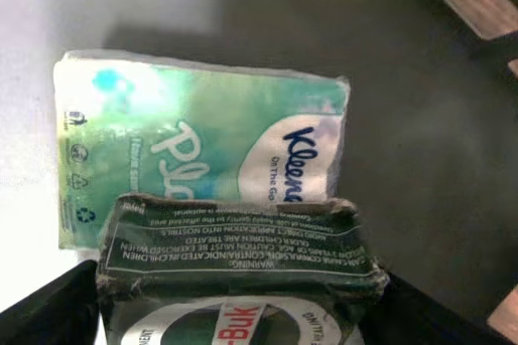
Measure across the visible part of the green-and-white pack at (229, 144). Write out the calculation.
Physical span ≈ 7.3 cm
Edges: (59, 150), (342, 141)
Span in the image = √((342 − 59)² + (150 − 141)²) = 283 px
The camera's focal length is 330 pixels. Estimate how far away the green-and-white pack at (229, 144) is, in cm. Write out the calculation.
Distance from the camera = focal length × physical span ÷ span in the image = 330 × 7.3 ÷ 283 = 8.5 cm
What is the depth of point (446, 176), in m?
0.118
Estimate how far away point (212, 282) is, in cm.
6.8
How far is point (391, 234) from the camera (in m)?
0.118
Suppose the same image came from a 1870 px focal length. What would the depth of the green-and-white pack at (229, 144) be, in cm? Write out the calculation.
Distance from the camera = focal length × physical span ÷ span in the image = 1870 × 7.3 ÷ 283 = 48.2 cm
